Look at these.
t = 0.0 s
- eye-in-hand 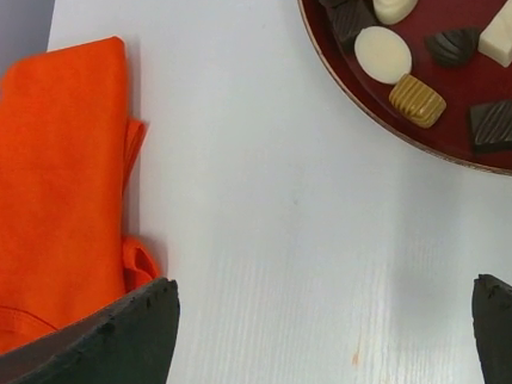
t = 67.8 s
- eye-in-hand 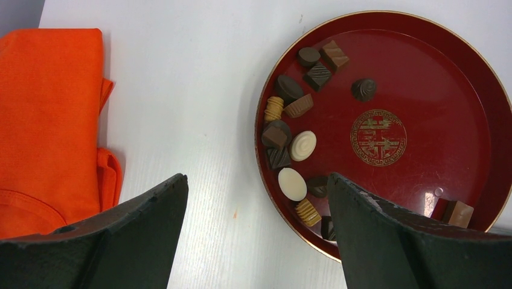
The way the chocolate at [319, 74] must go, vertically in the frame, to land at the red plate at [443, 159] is down.
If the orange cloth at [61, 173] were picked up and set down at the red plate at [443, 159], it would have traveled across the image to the right.
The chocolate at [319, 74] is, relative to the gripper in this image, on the right.
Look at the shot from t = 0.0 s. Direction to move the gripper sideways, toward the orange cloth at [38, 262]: left.
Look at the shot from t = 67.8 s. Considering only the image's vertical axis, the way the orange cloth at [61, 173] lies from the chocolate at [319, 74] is down.
